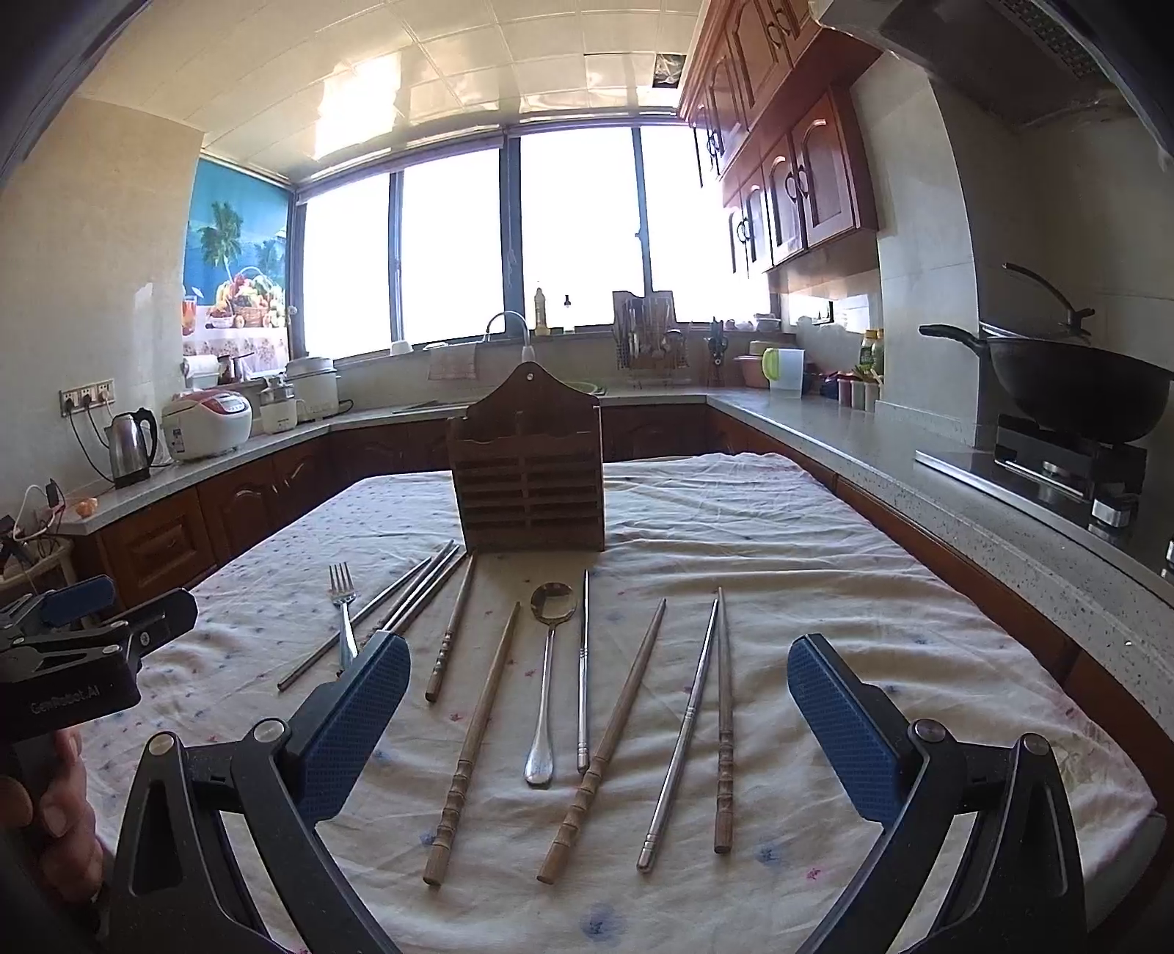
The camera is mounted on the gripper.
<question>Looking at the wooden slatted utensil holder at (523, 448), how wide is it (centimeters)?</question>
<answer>14.4 cm</answer>
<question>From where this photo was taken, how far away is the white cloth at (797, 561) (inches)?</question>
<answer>14.8 in</answer>
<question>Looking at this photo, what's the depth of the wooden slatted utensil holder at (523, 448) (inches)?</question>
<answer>16.2 in</answer>
